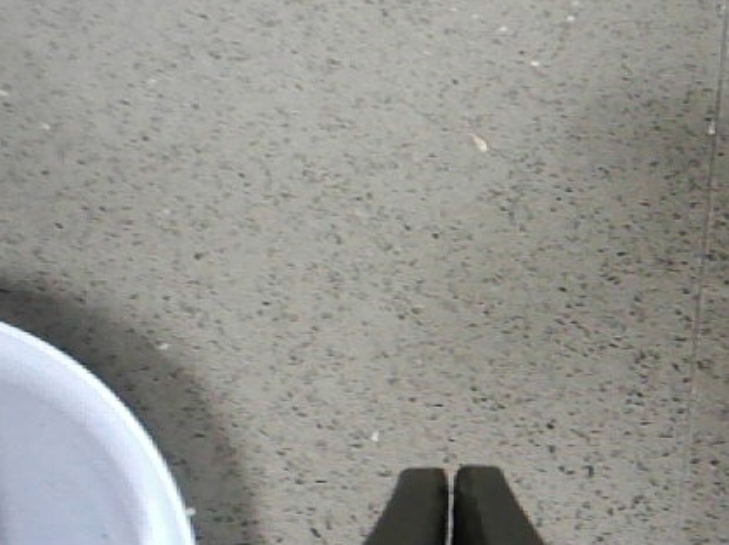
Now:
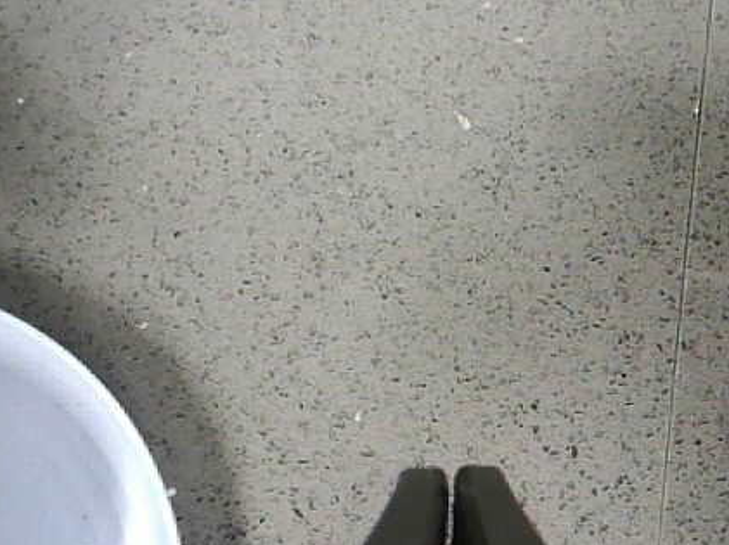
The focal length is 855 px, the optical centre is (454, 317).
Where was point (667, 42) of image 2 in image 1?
[682, 64]
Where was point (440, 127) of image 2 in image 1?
[457, 149]
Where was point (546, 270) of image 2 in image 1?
[562, 290]
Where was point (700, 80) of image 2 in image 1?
[715, 101]
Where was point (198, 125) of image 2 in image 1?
[219, 149]
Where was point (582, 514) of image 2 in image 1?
[598, 534]
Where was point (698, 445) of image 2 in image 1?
[715, 465]
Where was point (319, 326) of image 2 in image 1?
[337, 346]
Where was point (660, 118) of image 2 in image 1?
[675, 139]
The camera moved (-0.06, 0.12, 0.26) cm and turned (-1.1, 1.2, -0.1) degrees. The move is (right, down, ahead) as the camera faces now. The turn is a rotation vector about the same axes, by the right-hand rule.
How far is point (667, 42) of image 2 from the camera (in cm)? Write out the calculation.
In image 1: (682, 64)
Lens distortion: small
Corrected for the turn = (682, 64) rotated by (1.1, -1.2, 0.1) degrees = (665, 48)
Parallax in y = 48 − 42 = 6 px, too small to triangulate
Estimated depth ≈ 35.1 cm
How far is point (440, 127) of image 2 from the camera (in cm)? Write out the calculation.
In image 1: (457, 149)
Lens distortion: small
Corrected for the turn = (457, 149) rotated by (1.1, -1.2, 0.1) degrees = (439, 132)
Parallax in y = 132 − 127 = 5 px, too small to triangulate
Estimated depth ≈ 33.5 cm
